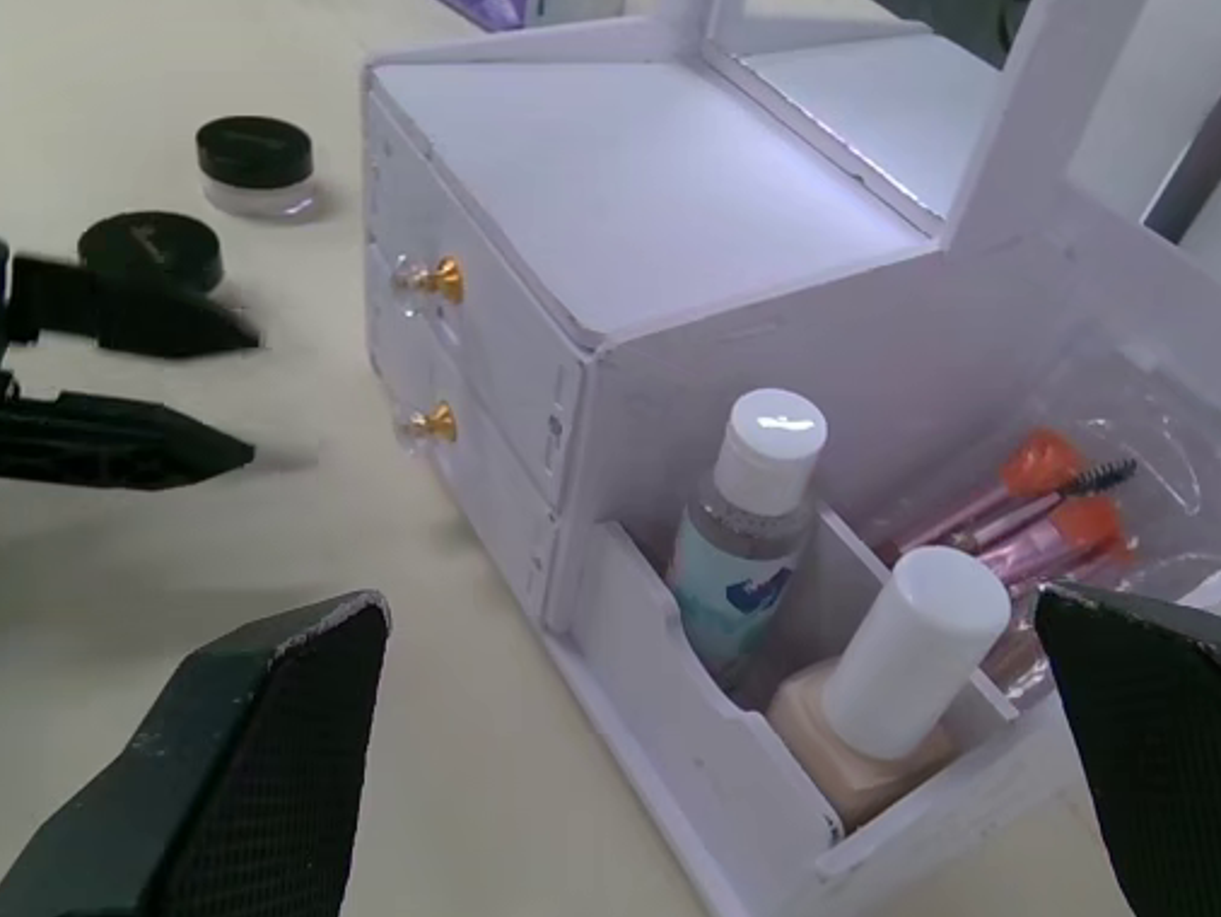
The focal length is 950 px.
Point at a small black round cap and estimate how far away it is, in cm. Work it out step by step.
Location: (244, 153)
Edges: (199, 153), (312, 153)
Apparent span = 312 - 199 = 113 px
Real span ~ 5.1 cm
Depth = focal length * real span / apparent span = 950 * 5.1 / 113 = 42.9 cm
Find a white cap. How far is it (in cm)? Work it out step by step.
Location: (942, 611)
Edges: (866, 618), (960, 686)
Apparent span = sqrt((960 - 866)**2 + (686 - 618)**2) = 116 px
Real span ~ 2.3 cm
Depth = focal length * real span / apparent span = 950 * 2.3 / 116 = 18.8 cm
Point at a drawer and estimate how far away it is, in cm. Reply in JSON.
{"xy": [507, 346], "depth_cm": 25.6}
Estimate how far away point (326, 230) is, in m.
0.449
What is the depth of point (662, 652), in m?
0.247
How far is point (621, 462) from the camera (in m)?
0.245
